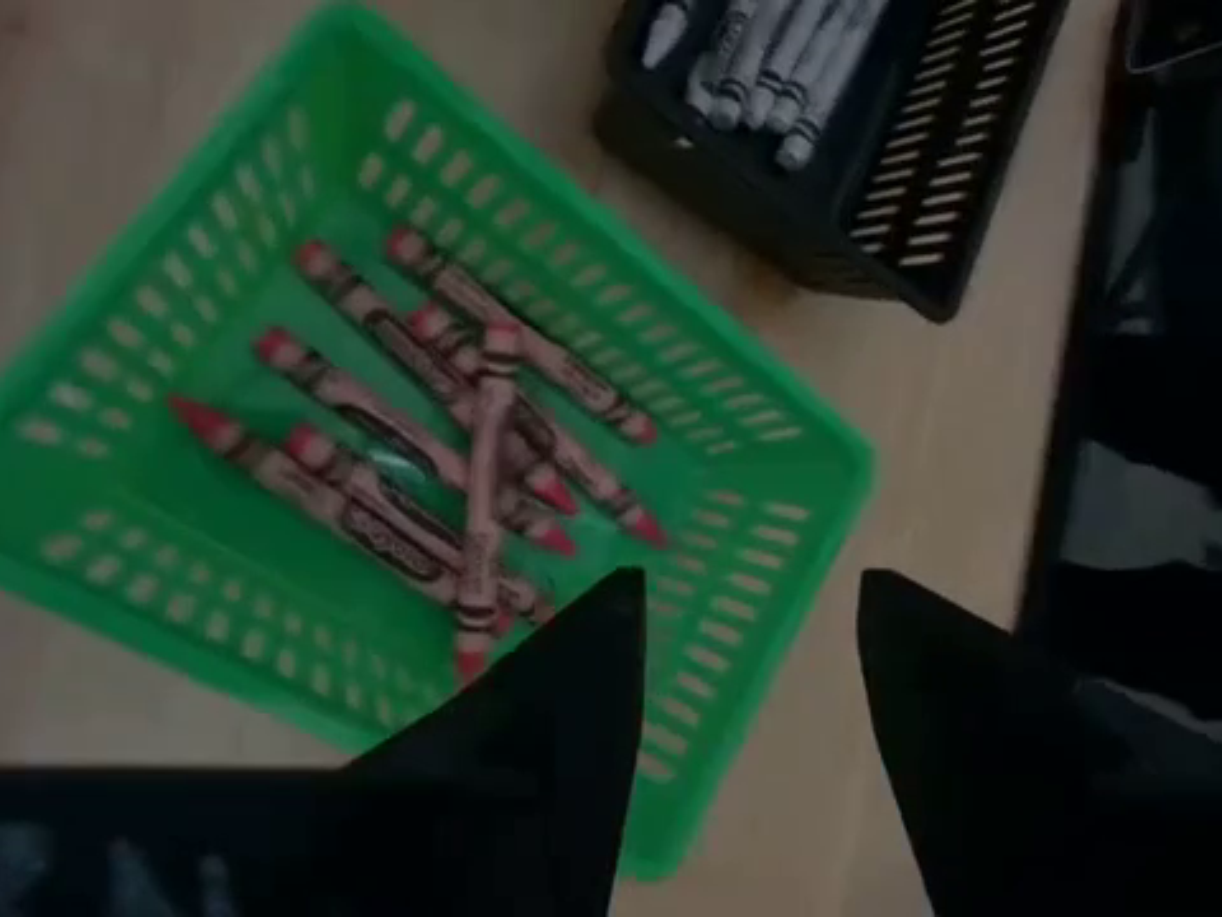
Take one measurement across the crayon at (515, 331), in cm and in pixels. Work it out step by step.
True size ≈ 8.4 cm
Endpoints: (390, 237), (655, 437)
Size in the image = √((655 - 390)² + (437 - 237)²) = 332 px
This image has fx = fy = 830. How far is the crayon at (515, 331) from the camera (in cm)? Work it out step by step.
Distance from the camera = focal length × true size / size in the image = 830 × 8.4 / 332 = 21.0 cm
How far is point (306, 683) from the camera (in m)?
0.154
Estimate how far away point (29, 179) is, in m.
0.170
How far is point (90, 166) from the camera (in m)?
0.175
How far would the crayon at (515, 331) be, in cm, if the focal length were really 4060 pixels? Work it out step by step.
Distance from the camera = focal length × true size / size in the image = 4060 × 8.4 / 332 = 102.7 cm
